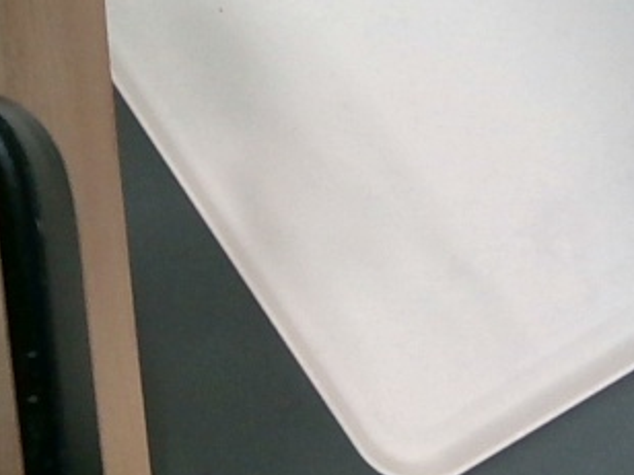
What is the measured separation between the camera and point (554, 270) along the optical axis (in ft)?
1.175

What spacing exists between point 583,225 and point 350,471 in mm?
163

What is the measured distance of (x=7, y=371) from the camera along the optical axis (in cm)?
17.5

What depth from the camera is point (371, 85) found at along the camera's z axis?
36.9cm

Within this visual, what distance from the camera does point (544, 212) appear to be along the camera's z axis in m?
0.357

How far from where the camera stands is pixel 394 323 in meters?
0.375

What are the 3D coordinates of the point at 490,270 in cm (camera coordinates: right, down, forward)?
(8.1, 1.5, 36.4)

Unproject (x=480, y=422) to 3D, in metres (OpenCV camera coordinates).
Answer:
(0.078, 0.088, 0.370)

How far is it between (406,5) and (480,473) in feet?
0.733

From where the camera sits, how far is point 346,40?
1.213 ft

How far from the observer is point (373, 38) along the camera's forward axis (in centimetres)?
36.7

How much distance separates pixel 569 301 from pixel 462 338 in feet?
0.172

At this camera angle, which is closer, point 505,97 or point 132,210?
point 505,97

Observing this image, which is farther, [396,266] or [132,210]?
[132,210]

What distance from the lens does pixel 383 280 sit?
37.4cm

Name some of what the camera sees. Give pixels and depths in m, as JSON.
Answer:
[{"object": "black handle", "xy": [48, 344], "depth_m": 0.120}]

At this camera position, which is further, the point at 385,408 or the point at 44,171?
the point at 385,408

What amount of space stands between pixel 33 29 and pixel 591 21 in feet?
0.797
